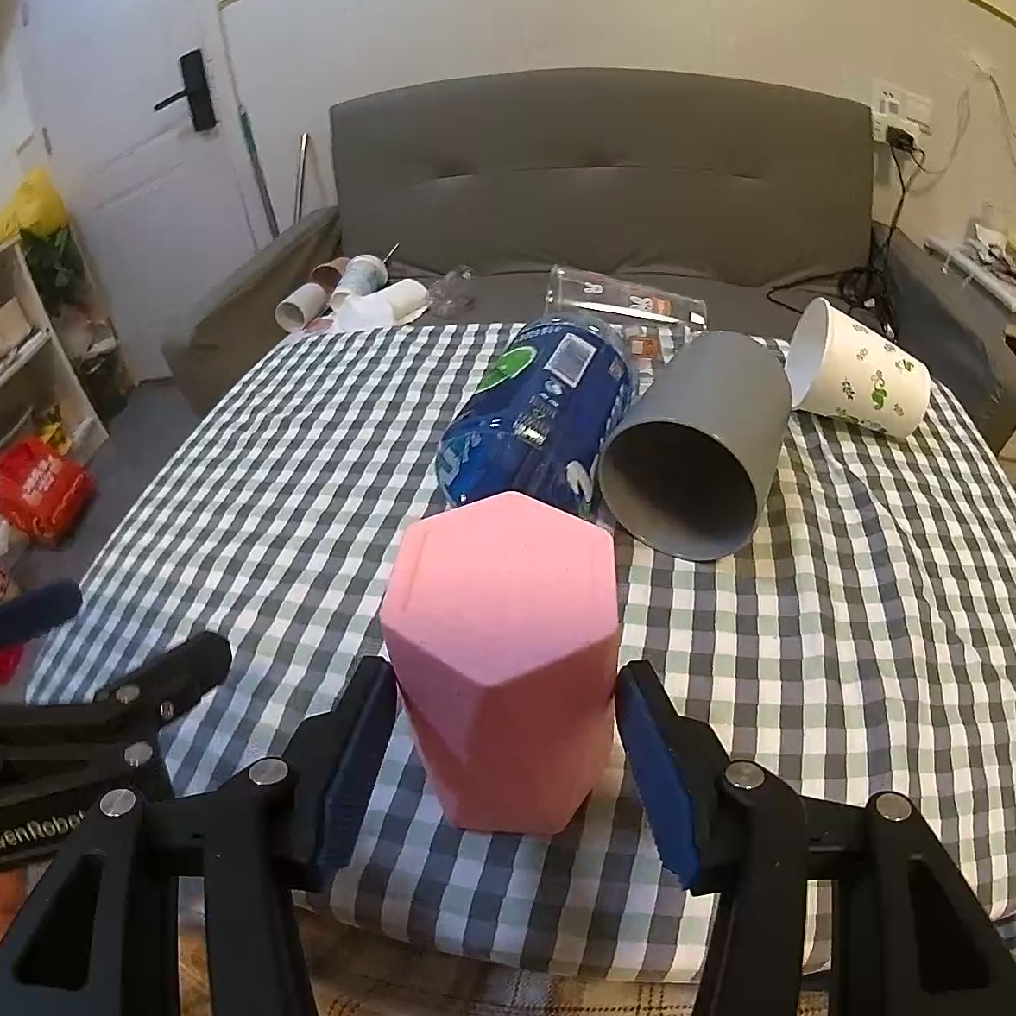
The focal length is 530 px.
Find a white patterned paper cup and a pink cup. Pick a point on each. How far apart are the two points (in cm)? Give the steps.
White patterned paper cup: pixel (844, 372), depth ≈ 24.1 cm
Pink cup: pixel (499, 606), depth ≈ 10.5 cm
Offset in the image plane ≈ 21.3 cm
Depth offset = 24.1 - 10.5 = 13.6 cm
Total distance = √(offset in the image plane² + depth offset²) = √(21.3² + 13.6²) = 25.3 cm
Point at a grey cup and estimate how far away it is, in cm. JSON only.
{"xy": [686, 470], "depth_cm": 24.8}
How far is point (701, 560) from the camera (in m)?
0.223
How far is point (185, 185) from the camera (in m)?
1.079
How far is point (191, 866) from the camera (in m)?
0.058
